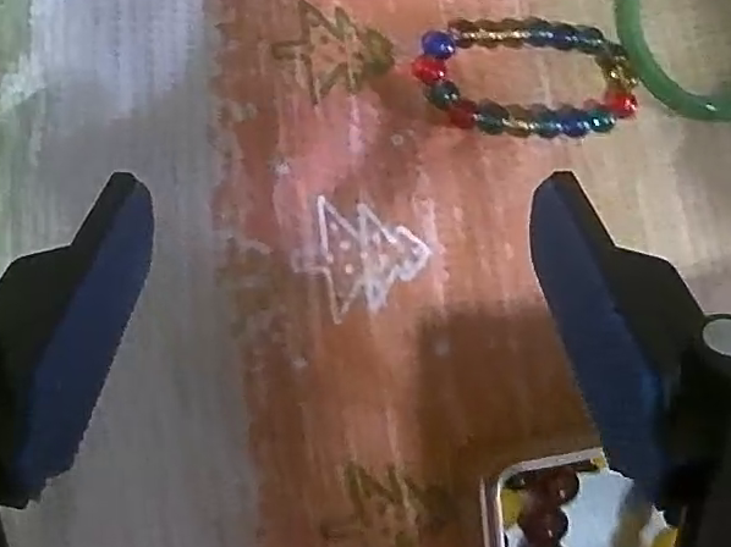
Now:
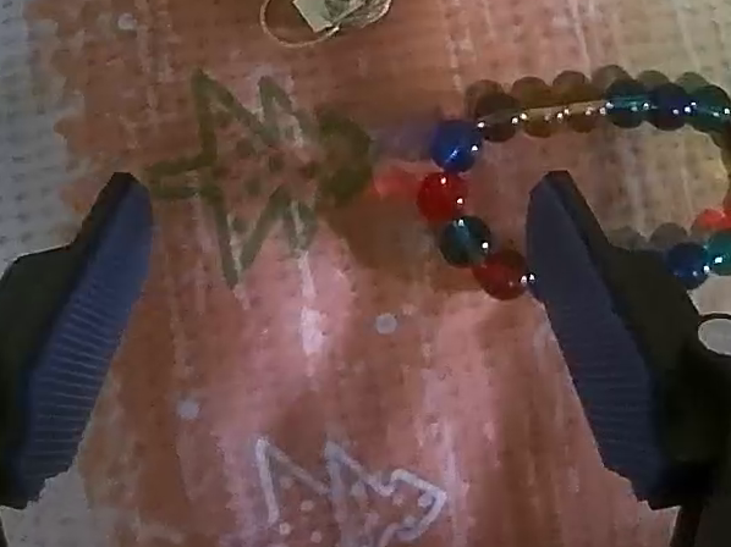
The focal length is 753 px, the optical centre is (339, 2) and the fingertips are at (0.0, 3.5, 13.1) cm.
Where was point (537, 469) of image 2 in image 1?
[485, 240]
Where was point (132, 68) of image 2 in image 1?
out of view
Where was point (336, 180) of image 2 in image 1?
[373, 63]
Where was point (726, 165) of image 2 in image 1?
[604, 77]
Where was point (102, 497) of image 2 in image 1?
[223, 221]
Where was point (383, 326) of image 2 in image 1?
[396, 141]
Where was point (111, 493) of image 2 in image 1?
[230, 219]
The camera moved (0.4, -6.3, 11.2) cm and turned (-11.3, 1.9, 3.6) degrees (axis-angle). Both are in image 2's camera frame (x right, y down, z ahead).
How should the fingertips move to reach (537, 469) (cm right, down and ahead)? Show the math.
Match in image 1: (485, 240)
Lens distortion: too large to triangulate
Depth by eye ≈ 11.9 cm
Right of the camera ≈ 3.7 cm
Down from the camera ≈ 8.8 cm
From the fingertips = (right, down, depth) - fingertips = (3.7, 8.8, 11.9) - (0.0, 3.5, 13.1) = (3.7, 5.3, -1.2) cm
If I closed now, would that point be between the fingertips? no
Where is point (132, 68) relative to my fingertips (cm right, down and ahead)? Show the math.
Match in image 1: out of view, so can't triangulate
Depth by eye ≈ 13.8 cm
Right of the camera = (x - centre x) * depth / focal length = (132 - 339) * 13.8 / 753 = -3.8 cm
Down from the camera = (y - centre y) * depth / focal length = (68 - 2) * 13.8 / 753 = 1.2 cm
From the fingertips = (right, down, depth) - fingertips = (-3.8, 1.2, 13.8) - (0.0, 3.5, 13.1) = (-3.8, -2.3, 0.7) cm
If I closed now, would that point be between the fingertips? no
